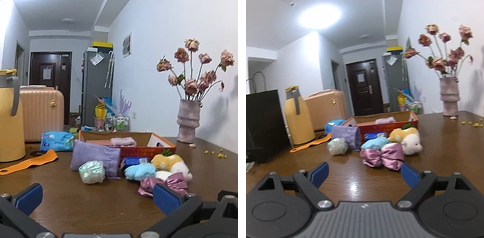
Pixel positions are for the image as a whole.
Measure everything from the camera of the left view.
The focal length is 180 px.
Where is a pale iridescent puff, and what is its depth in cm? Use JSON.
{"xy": [92, 172], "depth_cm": 44.1}
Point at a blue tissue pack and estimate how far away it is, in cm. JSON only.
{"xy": [57, 141], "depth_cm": 68.2}
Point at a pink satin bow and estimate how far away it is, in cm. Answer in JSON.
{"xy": [178, 183], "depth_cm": 38.4}
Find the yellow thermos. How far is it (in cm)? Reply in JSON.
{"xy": [5, 117], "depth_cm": 51.2}
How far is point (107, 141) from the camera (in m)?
0.750
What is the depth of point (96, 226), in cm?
30.1
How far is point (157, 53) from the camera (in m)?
1.583
